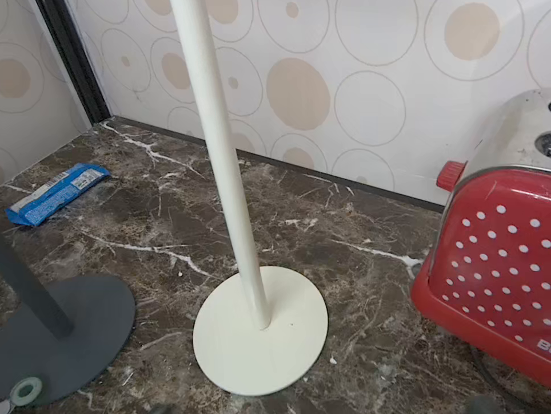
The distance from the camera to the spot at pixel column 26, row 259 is 20.5 inches.
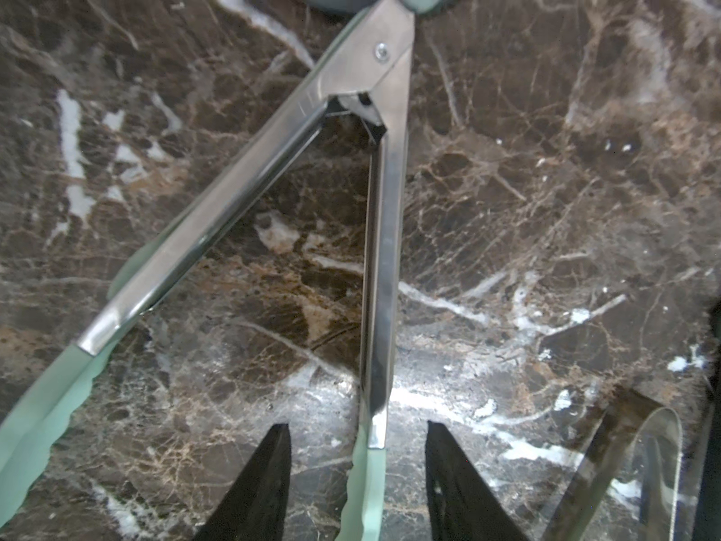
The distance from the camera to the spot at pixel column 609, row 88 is 4.9 inches.
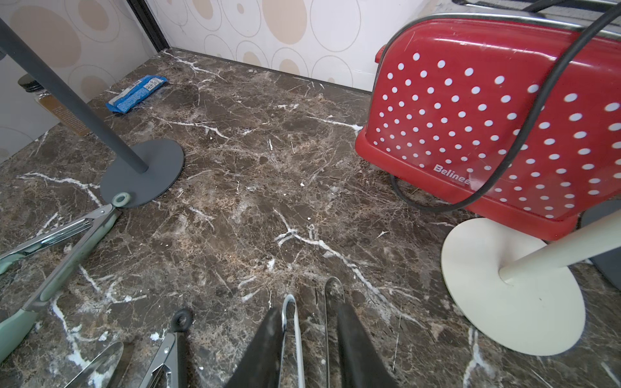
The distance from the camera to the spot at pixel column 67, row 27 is 19.4 inches.
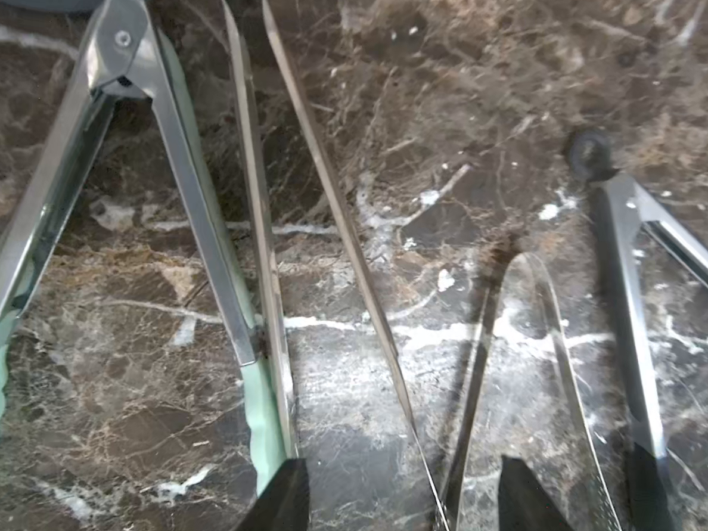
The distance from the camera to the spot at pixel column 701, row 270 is 7.3 inches.
